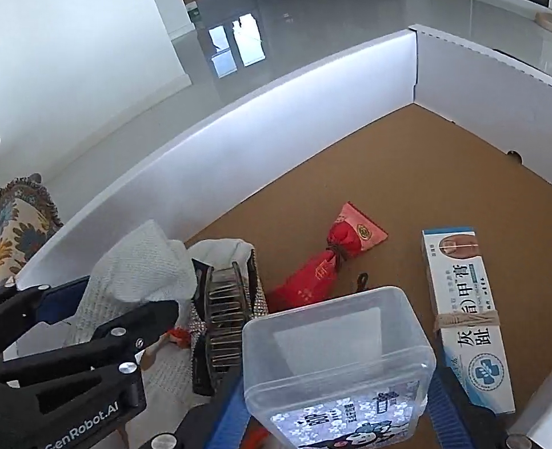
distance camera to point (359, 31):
187.6 cm
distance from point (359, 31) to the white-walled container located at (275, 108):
198.7 cm
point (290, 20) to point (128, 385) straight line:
264.0 cm
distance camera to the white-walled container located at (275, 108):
27.9 cm
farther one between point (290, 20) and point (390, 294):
point (290, 20)
